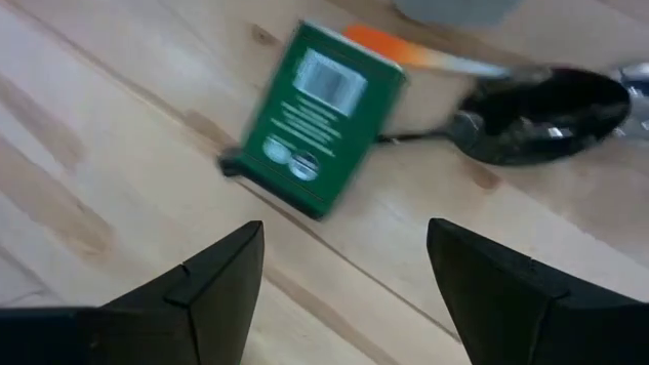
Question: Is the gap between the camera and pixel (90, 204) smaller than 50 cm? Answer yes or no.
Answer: yes

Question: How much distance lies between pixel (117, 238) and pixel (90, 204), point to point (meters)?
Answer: about 0.033 m

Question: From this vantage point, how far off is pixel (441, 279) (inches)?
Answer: about 4.2 in

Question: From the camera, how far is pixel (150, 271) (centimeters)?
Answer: about 24.0 cm

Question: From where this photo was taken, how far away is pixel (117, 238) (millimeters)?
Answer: about 245 mm

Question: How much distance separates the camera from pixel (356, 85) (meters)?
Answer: about 0.153 m

